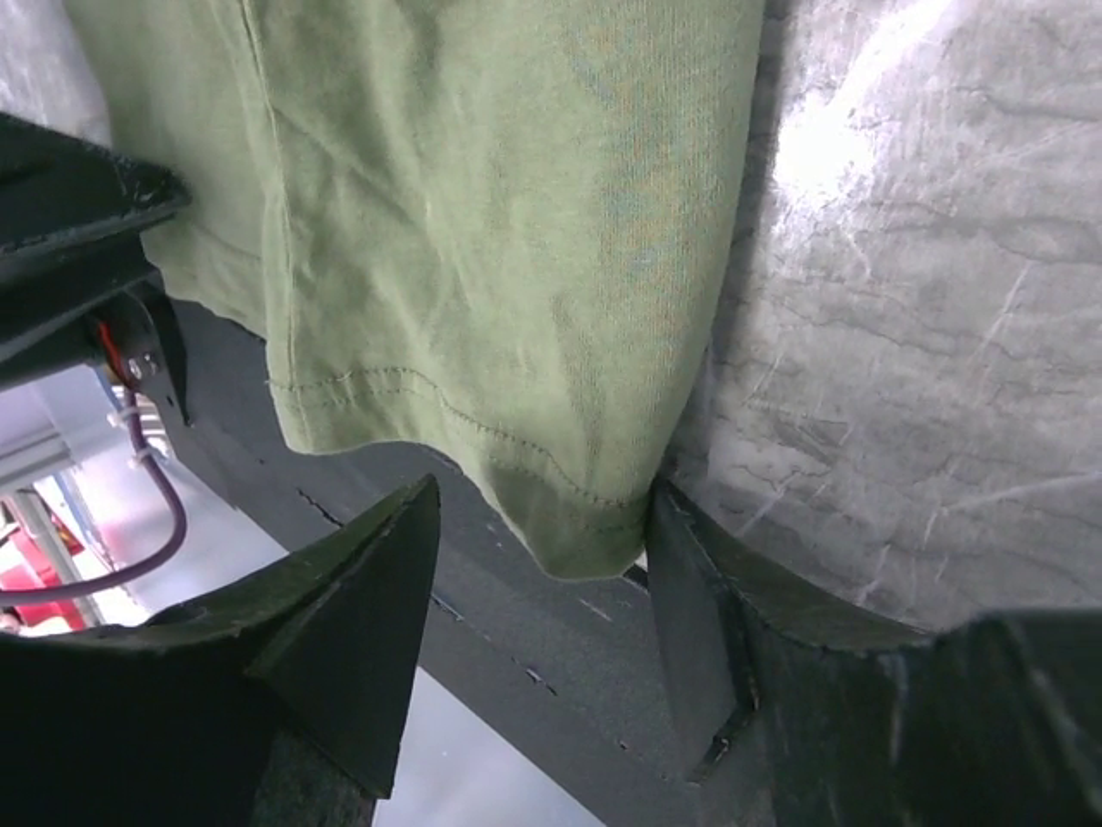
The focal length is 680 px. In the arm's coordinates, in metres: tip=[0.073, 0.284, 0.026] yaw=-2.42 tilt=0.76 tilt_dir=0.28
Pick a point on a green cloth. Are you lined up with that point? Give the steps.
Green cloth: at (465, 207)
Going straight down, the gripper lands at: (540, 493)
Offset right in the image ≈ -0.026 m
Offset up in the image ≈ 0.056 m
Image right, in the arm's axes = (cos(yaw), sin(yaw)) = (cos(-2.42), sin(-2.42)) = (-0.751, -0.661)
Image up, in the arm's axes = (-sin(yaw), cos(yaw)) = (0.661, -0.751)
Move = offset right · image right + offset up · image up = -0.026 · (-0.751, -0.661) + 0.056 · (0.661, -0.751) = (0.057, -0.025) m
Target = tip + move = (0.073, 0.284) + (0.057, -0.025) = (0.130, 0.259) m
Distance to move = √(0.057² + (-0.025)²) = 0.062 m
Lined up (within 0.02 m)? 0.062 ≥ 0.02, so no
